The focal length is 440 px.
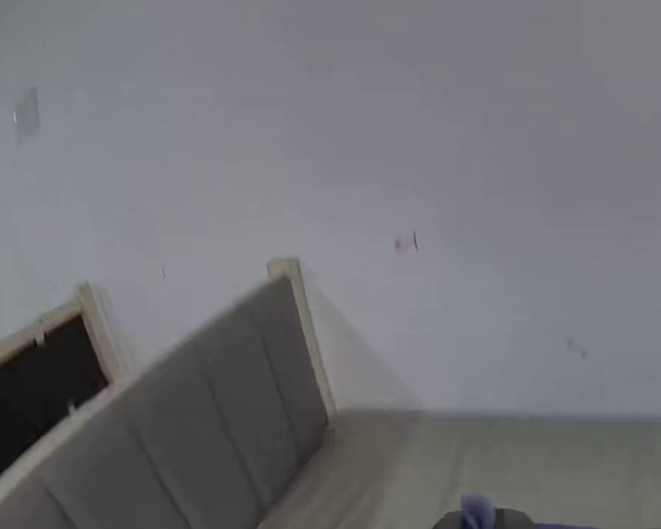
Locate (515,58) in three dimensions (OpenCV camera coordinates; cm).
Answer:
(29.0, -37.1, 66.8)

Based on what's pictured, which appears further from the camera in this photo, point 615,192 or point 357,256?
point 357,256

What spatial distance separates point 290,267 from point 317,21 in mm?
518

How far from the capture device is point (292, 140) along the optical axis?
91.7cm

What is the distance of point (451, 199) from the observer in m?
0.796

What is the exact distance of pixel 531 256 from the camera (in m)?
0.752

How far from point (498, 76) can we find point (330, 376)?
29.91 inches

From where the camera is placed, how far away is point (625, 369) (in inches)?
27.92

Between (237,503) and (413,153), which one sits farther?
(413,153)

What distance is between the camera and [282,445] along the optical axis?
848mm

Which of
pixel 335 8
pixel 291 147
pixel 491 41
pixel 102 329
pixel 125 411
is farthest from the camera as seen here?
pixel 102 329

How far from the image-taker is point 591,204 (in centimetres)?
67.3

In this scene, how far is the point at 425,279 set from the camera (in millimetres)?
867

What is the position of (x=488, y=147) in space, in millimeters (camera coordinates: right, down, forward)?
(269, -217, 736)

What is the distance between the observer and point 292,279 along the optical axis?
0.980m

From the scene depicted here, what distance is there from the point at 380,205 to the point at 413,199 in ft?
0.224

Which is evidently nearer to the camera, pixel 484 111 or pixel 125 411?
pixel 125 411

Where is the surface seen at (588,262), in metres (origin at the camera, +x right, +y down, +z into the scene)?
(0.462, -0.015, 0.701)

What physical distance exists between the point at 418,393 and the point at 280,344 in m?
0.333

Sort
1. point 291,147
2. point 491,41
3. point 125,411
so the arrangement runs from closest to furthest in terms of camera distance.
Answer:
1. point 125,411
2. point 491,41
3. point 291,147

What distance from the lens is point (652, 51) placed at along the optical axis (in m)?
0.546

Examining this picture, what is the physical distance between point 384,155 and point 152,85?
66.7cm

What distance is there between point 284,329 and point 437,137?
19.18 inches
